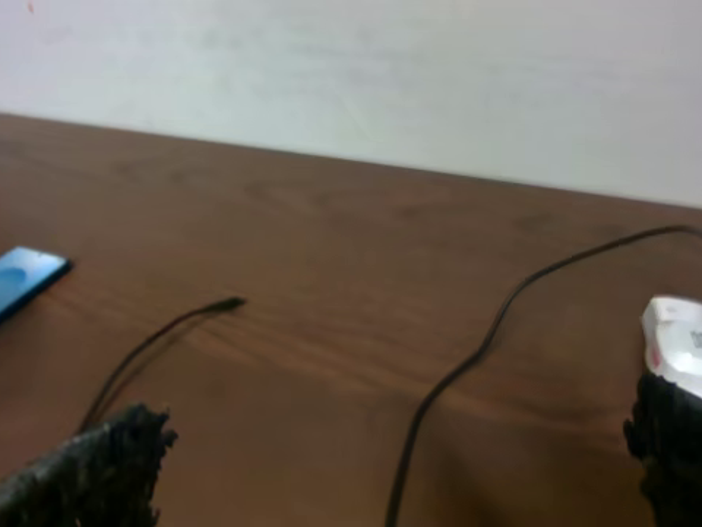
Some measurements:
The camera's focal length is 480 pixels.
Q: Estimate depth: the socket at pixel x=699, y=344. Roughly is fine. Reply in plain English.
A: In this image, the depth of the socket at pixel x=699, y=344 is roughly 0.31 m.
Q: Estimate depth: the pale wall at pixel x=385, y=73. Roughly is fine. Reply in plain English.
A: In this image, the depth of the pale wall at pixel x=385, y=73 is roughly 0.56 m.
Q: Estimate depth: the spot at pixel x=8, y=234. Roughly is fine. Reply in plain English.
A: In this image, the depth of the spot at pixel x=8, y=234 is roughly 0.55 m.
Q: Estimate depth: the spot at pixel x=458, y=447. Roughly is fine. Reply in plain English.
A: In this image, the depth of the spot at pixel x=458, y=447 is roughly 0.32 m.
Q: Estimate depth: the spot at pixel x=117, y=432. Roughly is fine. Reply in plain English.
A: In this image, the depth of the spot at pixel x=117, y=432 is roughly 0.08 m.
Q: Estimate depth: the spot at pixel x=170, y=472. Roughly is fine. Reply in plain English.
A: In this image, the depth of the spot at pixel x=170, y=472 is roughly 0.32 m.
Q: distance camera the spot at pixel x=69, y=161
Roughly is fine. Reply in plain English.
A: Along the camera's viewing axis, the spot at pixel x=69, y=161 is 0.67 m out.
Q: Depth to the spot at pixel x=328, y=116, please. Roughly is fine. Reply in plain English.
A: The z-distance from the camera to the spot at pixel x=328, y=116 is 0.62 m.
